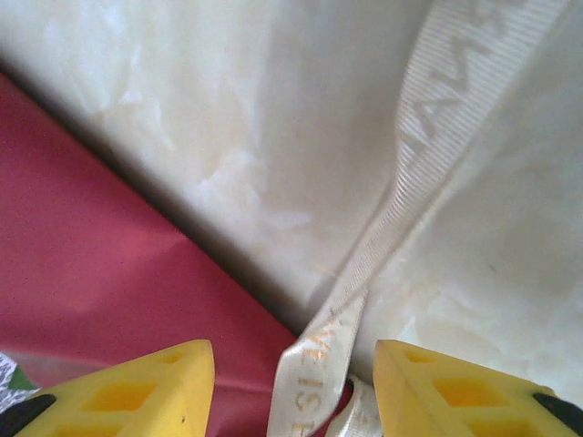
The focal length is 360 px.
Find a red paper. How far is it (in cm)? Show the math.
Position in the image: (106, 287)
Endpoints: (43, 356), (164, 219)
Size in the image = √((164 - 43)² + (356 - 219)²) = 183 px
Actual size ≈ 7.9 cm
Depth = focal length · actual size / size in the image = 360 · 7.9 / 183 = 15.5 cm
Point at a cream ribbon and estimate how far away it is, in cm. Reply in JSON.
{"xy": [476, 45], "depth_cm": 7.1}
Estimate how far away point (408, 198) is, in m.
0.098
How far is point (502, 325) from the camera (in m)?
0.107
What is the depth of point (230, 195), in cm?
13.3
